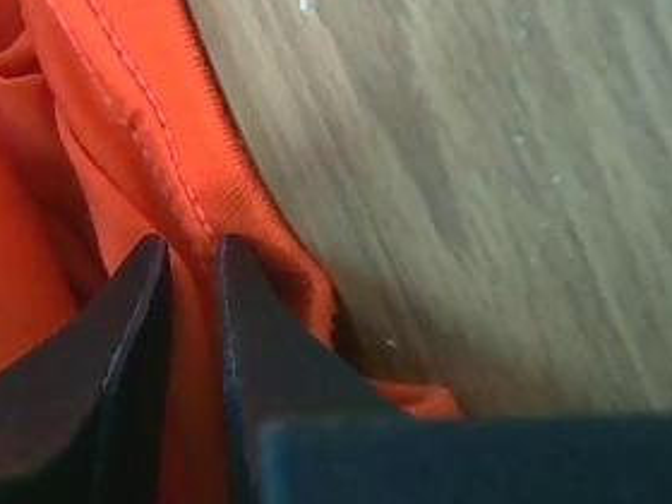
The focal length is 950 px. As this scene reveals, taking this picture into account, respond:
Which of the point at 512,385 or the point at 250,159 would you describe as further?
the point at 250,159

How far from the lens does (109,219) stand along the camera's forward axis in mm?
137

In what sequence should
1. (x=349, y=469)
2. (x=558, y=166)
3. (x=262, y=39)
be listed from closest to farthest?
(x=349, y=469) → (x=558, y=166) → (x=262, y=39)

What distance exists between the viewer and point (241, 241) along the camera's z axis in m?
0.135

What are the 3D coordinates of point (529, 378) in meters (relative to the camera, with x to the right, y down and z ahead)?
(0.020, 0.013, 0.103)

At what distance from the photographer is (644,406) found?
3.64 inches

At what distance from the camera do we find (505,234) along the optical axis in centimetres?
9.7

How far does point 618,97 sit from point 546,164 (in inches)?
0.43

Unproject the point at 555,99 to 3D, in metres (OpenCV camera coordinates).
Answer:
(0.019, -0.014, 0.086)

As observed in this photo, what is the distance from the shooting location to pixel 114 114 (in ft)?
0.435

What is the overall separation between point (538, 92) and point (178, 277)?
0.067m

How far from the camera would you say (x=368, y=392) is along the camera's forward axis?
0.294 ft

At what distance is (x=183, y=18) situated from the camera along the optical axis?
0.418ft

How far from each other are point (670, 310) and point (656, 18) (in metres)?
0.026

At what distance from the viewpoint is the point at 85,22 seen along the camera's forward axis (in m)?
0.129

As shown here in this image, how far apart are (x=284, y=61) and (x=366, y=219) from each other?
22 millimetres

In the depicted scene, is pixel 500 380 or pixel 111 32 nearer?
pixel 500 380

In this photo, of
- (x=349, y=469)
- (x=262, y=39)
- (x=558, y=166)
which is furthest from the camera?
(x=262, y=39)

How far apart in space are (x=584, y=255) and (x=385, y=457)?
60mm

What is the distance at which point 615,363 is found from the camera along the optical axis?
0.305 feet

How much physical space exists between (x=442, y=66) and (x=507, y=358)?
0.032 meters

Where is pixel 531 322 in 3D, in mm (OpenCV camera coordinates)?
(19, 7, 100)

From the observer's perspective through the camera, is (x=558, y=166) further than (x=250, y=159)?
No
